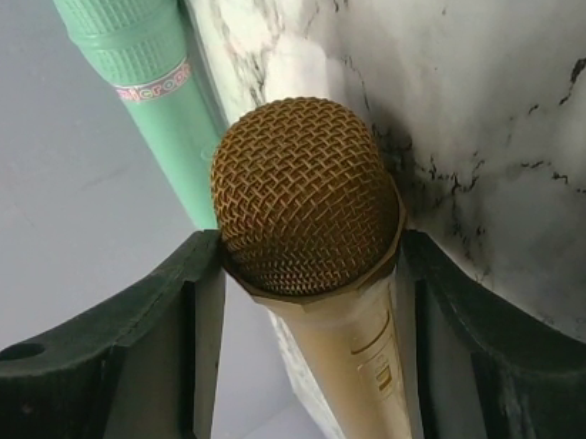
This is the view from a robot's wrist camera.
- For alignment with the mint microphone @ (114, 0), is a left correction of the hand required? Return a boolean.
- True
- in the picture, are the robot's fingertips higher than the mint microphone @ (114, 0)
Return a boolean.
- False.
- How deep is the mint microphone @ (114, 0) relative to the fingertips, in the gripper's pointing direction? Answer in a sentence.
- The mint microphone @ (114, 0) lies ahead of the gripper tips, along the gripper axis, by 10.2 cm.
